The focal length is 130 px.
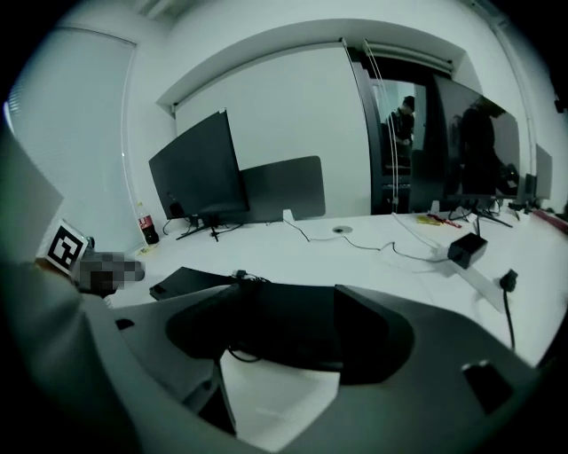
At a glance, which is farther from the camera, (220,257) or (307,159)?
(307,159)

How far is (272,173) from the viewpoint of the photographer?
1.691 feet

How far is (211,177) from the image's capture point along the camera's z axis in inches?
18.04

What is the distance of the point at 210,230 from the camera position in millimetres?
660

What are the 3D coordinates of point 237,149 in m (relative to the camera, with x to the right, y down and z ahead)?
(-0.291, -0.439, 0.719)

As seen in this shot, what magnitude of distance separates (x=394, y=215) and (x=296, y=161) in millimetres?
440

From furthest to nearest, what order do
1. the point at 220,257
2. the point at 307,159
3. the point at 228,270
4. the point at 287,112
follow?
the point at 287,112, the point at 307,159, the point at 220,257, the point at 228,270

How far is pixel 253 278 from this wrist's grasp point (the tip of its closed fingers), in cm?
16.4

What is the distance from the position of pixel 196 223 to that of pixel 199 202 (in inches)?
9.23

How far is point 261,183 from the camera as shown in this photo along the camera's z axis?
1.777ft

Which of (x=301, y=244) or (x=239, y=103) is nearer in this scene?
(x=301, y=244)

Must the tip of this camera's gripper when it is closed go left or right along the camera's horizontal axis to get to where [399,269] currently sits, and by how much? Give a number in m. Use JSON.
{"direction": "right", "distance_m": 0.235}

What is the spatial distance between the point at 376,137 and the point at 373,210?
16.56 inches

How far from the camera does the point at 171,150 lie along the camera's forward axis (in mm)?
453

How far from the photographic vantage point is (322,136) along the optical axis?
1.964ft

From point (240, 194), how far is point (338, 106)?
64.4 centimetres

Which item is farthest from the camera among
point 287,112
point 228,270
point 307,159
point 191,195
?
point 287,112

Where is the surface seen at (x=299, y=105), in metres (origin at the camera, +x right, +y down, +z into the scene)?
(0.068, -0.608, 0.561)

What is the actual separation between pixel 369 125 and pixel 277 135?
1.687 ft

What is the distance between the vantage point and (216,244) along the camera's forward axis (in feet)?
1.572

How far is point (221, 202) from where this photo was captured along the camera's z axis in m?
0.495

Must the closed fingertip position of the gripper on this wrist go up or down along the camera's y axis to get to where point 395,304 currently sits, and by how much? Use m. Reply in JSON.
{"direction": "up", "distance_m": 0.017}

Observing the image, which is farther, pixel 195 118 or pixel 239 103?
pixel 195 118

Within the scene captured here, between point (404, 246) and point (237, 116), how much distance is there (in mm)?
979

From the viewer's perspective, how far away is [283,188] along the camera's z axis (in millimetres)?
527

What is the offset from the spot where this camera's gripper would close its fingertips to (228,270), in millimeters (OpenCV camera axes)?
(-139, 69, 208)

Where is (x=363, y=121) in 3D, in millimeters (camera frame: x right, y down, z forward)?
(385, -510, 523)
